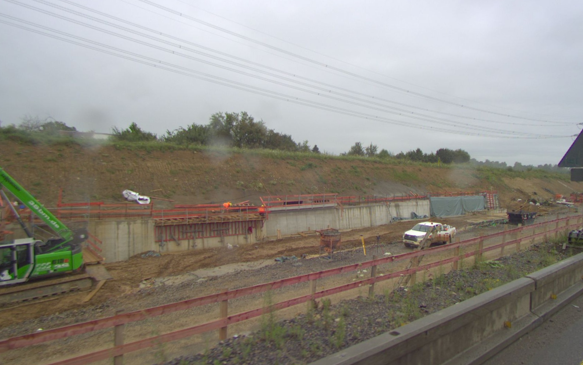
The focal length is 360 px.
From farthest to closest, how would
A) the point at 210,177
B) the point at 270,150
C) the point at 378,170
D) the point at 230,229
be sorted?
1. the point at 378,170
2. the point at 270,150
3. the point at 210,177
4. the point at 230,229

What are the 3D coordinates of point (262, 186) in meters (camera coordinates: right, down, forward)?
(-3.17, 0.43, 40.60)

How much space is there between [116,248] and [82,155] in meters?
11.5

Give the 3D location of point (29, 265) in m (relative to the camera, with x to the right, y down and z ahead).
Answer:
(-12.14, 3.68, 17.16)

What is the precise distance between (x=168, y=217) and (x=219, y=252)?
6790mm

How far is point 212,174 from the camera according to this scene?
39.2 meters

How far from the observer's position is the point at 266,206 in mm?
34746

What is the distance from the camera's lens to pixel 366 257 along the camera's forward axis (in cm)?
2446

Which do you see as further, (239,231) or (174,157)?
(174,157)

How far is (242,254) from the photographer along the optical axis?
84.5ft

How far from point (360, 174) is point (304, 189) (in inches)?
514

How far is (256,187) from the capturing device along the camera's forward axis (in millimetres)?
39673

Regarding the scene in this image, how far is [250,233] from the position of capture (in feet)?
113

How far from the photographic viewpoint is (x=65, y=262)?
17984 millimetres

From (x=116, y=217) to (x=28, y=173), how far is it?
27.4 ft

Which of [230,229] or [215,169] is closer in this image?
[230,229]

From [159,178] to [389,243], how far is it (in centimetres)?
2192

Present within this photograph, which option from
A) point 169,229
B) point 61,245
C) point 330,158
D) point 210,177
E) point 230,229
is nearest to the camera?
point 61,245

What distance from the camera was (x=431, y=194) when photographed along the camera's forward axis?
54.3m

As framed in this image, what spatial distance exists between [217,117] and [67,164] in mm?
31205

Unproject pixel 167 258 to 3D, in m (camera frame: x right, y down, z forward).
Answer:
(-8.25, 4.84, 24.38)

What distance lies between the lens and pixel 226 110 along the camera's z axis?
209 feet
